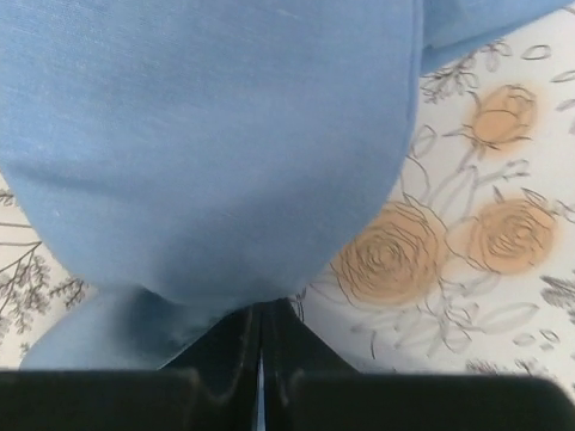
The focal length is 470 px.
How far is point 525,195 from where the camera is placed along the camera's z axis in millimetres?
153

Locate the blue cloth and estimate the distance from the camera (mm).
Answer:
(207, 118), 134 mm

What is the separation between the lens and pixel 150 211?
13.9 cm

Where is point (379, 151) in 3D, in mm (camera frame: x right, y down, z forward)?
(27, -19, 140)

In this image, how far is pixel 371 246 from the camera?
16.1 cm

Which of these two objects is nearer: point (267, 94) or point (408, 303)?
point (267, 94)

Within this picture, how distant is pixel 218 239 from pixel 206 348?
0.06m

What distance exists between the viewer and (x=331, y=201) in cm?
14.2

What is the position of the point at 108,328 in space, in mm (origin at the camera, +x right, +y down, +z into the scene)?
(-63, 40, 160)

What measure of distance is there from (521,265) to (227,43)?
0.12m

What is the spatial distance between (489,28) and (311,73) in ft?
0.17

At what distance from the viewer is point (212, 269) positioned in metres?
0.14

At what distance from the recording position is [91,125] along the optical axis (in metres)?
0.13

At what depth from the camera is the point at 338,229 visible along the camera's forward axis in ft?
0.48

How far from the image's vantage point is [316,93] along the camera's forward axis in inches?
5.27

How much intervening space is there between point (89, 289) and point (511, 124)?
155mm

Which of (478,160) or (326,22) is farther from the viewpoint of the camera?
(478,160)
